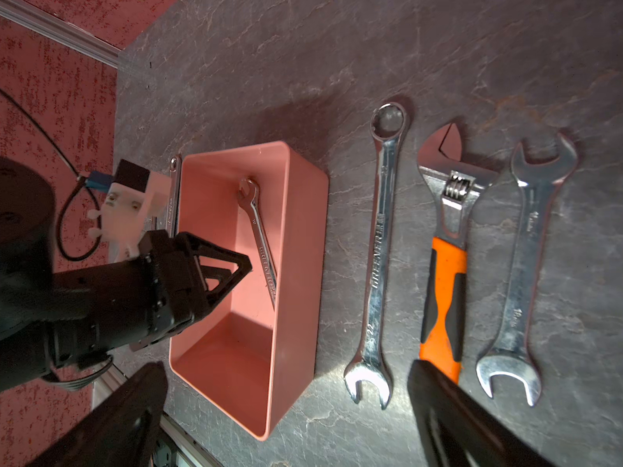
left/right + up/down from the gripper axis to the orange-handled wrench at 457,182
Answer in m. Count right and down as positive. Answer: (0.134, -0.027)
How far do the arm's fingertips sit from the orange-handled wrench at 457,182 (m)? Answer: 0.192
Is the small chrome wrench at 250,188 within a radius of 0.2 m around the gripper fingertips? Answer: no
